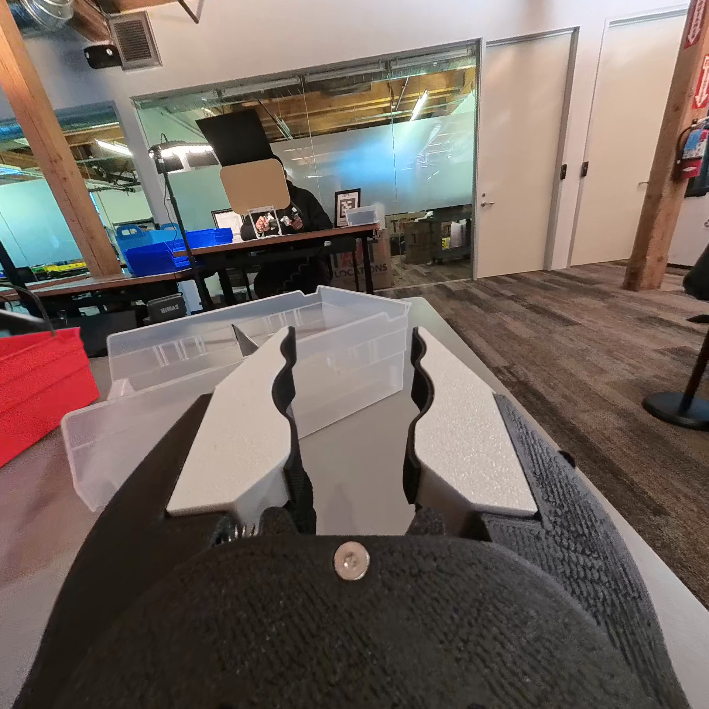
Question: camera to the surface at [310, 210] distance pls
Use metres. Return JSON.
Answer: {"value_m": 2.29}

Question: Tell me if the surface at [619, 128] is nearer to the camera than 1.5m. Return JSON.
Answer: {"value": false}

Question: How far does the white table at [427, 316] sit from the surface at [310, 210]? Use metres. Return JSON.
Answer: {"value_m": 2.06}

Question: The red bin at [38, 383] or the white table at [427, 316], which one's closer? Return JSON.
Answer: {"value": "red bin"}

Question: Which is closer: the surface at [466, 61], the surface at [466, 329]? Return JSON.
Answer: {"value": "surface at [466, 329]"}

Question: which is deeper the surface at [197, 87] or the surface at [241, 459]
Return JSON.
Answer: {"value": "surface at [197, 87]"}

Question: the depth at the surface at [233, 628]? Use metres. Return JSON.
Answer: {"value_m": 0.04}

